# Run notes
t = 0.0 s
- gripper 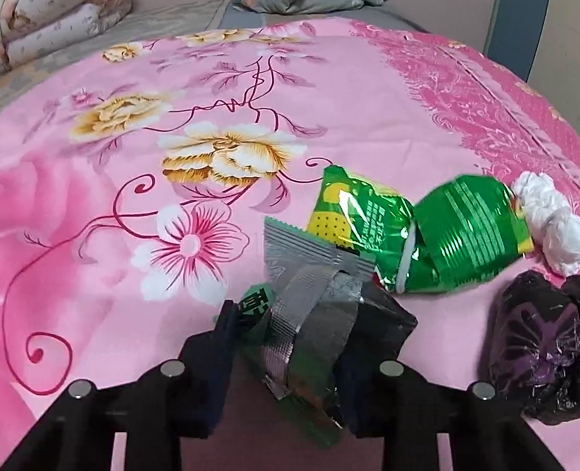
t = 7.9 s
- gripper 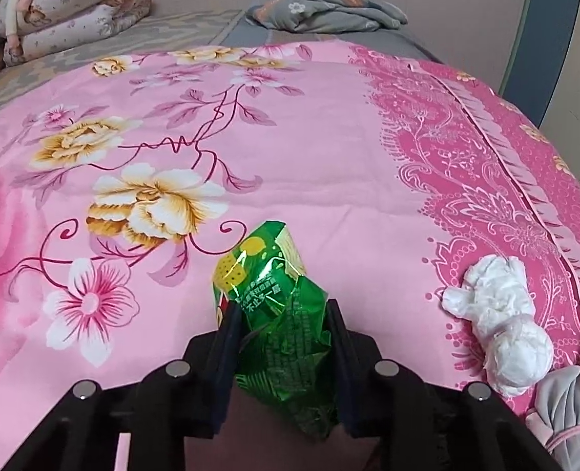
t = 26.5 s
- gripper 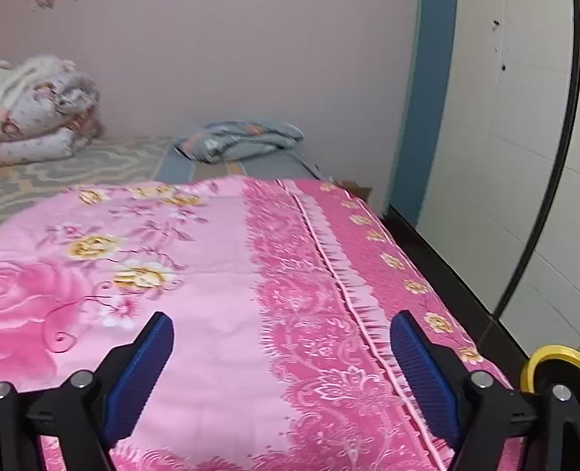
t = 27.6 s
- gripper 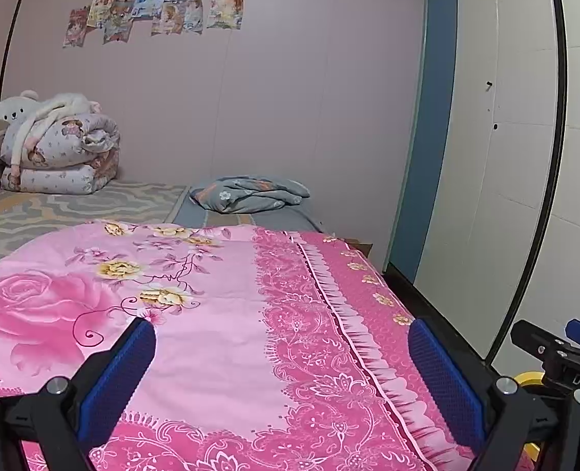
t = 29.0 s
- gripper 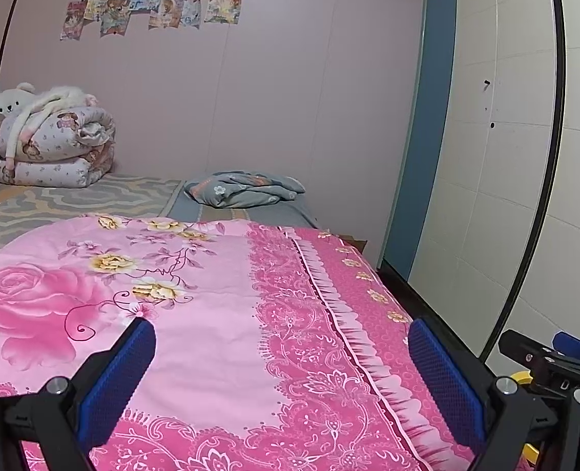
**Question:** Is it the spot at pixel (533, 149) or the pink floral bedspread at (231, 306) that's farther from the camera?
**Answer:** the spot at pixel (533, 149)

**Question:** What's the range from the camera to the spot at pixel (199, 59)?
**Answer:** around 61.9 in

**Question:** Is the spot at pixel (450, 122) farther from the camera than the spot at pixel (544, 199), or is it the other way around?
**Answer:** the spot at pixel (450, 122)

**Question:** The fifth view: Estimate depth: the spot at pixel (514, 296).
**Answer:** around 36.7 in

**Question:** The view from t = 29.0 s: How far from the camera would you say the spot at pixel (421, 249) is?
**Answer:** around 64.2 in

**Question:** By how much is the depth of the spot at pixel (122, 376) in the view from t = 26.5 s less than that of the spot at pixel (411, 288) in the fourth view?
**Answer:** 65.8 in

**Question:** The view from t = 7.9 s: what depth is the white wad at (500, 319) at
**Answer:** around 4.8 in

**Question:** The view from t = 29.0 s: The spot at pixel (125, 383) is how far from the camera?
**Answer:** around 3.2 in

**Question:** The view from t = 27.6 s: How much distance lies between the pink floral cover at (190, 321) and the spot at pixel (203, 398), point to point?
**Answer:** around 6.8 in

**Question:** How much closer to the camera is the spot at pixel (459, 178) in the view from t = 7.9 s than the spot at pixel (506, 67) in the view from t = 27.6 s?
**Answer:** 29.0 in

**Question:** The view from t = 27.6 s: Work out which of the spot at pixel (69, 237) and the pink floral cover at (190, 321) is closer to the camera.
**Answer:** the pink floral cover at (190, 321)

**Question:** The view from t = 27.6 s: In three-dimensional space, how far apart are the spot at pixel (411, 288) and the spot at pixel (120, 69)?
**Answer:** around 87.0 in

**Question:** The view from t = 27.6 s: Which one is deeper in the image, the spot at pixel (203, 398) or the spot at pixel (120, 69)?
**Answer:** the spot at pixel (120, 69)

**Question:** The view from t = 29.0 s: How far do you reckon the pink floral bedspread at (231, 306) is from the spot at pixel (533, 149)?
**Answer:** around 45.2 in

